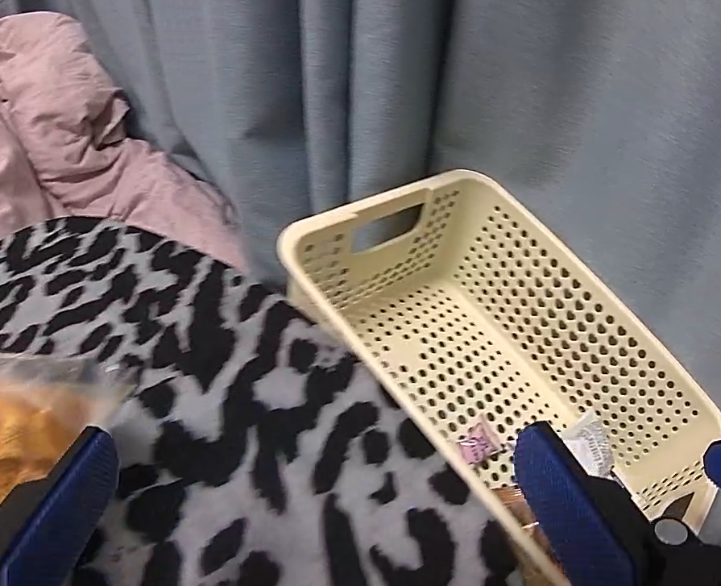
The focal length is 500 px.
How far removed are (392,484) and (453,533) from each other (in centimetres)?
3.4

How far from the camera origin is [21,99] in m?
0.623

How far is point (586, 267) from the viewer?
333 mm

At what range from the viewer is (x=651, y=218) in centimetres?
28.0

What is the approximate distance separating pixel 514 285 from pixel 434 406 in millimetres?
113

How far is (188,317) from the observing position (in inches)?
9.93

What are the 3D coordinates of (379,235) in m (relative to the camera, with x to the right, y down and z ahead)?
(0.013, -0.039, 0.339)

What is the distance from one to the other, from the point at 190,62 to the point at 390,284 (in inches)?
11.28

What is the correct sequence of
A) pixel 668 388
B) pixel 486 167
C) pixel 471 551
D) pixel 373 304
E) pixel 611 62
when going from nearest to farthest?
pixel 471 551 < pixel 611 62 < pixel 668 388 < pixel 486 167 < pixel 373 304

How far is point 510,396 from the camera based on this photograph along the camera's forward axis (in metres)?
0.371

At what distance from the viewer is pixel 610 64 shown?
0.824 feet

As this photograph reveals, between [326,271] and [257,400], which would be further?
[326,271]

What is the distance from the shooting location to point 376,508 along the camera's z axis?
0.188 m

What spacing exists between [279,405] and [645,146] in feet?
0.857

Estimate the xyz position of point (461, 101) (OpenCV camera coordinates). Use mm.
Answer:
(73, -134, 327)

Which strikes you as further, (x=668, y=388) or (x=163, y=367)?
(x=668, y=388)

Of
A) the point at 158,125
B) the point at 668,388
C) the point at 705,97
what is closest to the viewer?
the point at 705,97

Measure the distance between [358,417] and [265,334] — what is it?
67mm

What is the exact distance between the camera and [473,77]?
0.308m

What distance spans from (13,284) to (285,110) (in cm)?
21.7

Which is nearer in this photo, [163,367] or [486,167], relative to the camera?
[163,367]

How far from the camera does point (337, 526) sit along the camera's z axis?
179 mm

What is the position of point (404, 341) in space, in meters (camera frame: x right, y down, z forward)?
(0.034, 0.037, 0.378)
